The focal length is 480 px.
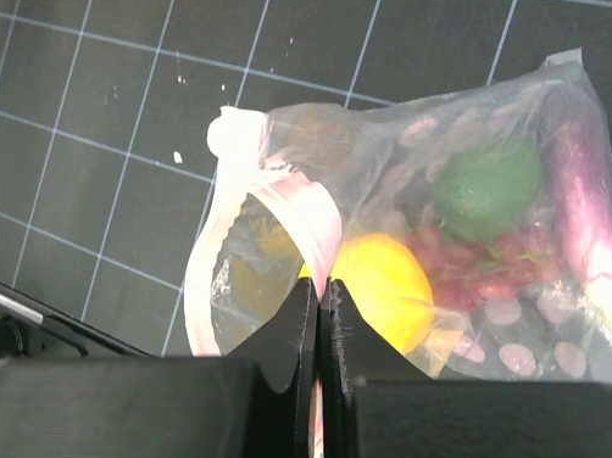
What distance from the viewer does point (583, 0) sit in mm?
347

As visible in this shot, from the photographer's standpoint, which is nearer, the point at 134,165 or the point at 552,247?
the point at 552,247

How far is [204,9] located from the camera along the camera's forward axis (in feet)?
1.523

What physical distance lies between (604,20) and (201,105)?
1.129 feet

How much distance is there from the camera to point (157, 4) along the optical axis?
0.483 meters

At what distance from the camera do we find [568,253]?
340mm

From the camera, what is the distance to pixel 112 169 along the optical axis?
19.51 inches

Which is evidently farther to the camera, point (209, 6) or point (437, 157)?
point (209, 6)

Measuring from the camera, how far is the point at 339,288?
0.428 feet

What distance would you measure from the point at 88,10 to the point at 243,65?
0.202m

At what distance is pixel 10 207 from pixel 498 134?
0.514 m

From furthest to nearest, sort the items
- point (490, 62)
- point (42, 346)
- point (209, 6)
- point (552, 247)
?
point (42, 346) > point (209, 6) > point (490, 62) > point (552, 247)

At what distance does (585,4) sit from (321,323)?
371mm

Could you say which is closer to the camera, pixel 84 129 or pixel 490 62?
pixel 490 62

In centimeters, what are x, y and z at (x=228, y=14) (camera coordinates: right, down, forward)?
(-7.3, -20.4, 45.5)

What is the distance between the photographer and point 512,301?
0.350m

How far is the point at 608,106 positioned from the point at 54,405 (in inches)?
15.83

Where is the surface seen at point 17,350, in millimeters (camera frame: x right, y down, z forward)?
(-299, 126, 506)

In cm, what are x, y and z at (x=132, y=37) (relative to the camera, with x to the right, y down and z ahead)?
(-17.7, -19.6, 49.3)

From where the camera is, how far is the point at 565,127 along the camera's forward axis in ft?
1.128

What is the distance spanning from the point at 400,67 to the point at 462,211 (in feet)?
0.433

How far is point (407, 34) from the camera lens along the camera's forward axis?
39.4 centimetres

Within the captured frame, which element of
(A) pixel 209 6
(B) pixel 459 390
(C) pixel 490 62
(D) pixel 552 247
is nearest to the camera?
(B) pixel 459 390
